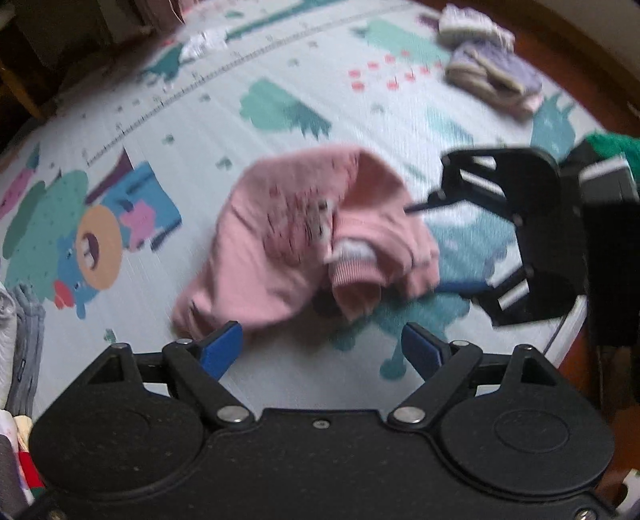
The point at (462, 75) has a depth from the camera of 45.0 cm.
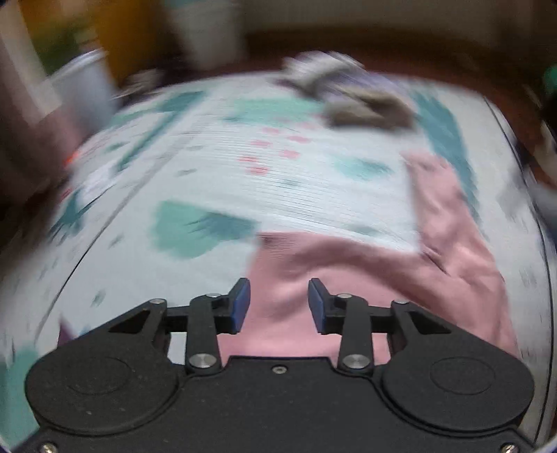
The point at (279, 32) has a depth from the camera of 123.2 cm.
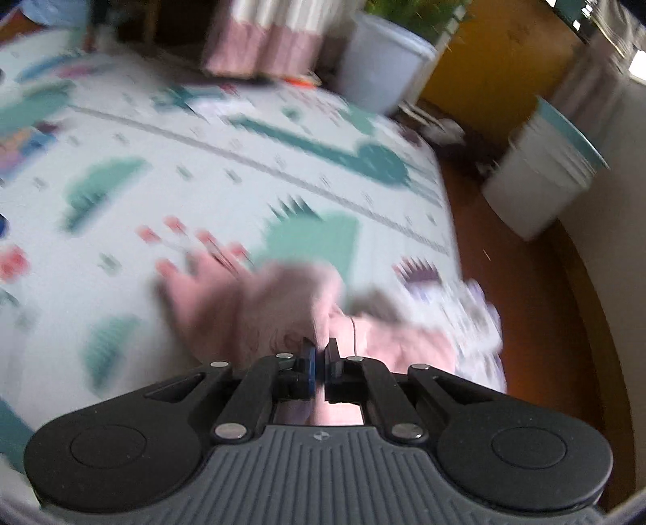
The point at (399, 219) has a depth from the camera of 60.0 cm.
